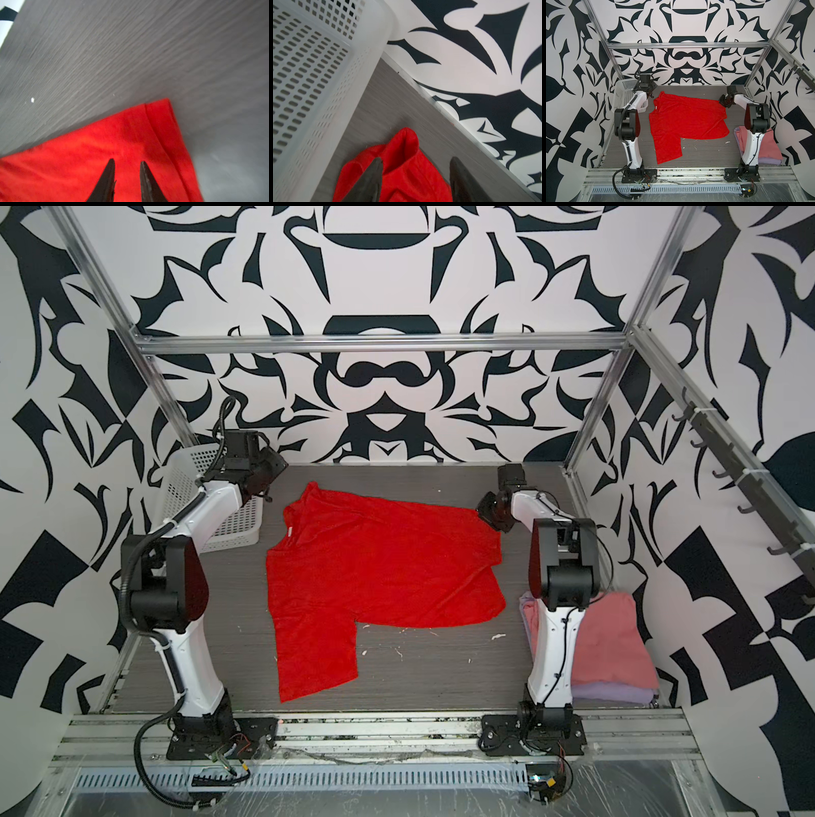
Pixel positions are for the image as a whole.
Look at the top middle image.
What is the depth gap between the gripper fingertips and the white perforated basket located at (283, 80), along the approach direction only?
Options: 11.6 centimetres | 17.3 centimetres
11.6 centimetres
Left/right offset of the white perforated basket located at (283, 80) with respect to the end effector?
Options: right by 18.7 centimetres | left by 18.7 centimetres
left by 18.7 centimetres
